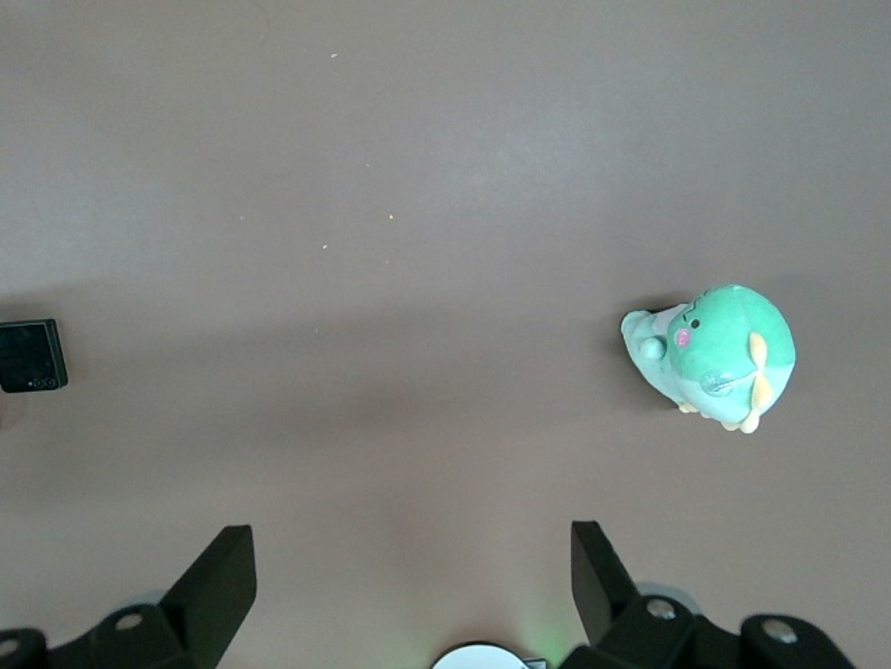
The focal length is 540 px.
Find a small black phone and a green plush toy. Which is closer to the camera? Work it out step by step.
Small black phone: pixel (32, 363), depth ≈ 62.6 cm
Green plush toy: pixel (716, 354), depth ≈ 45.9 cm
Depths: 45.9 < 62.6
Closer to the camera: green plush toy
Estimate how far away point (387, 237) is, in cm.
60.6
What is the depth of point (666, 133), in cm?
57.6
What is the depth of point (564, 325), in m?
0.623
